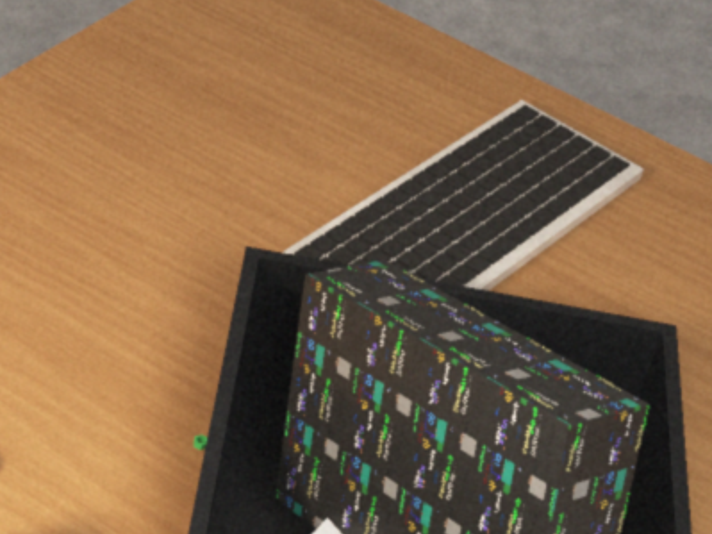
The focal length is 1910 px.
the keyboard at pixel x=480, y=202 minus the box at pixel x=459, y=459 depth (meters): 0.5
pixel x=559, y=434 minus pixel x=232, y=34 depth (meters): -0.7
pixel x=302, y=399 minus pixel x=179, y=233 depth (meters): -0.3
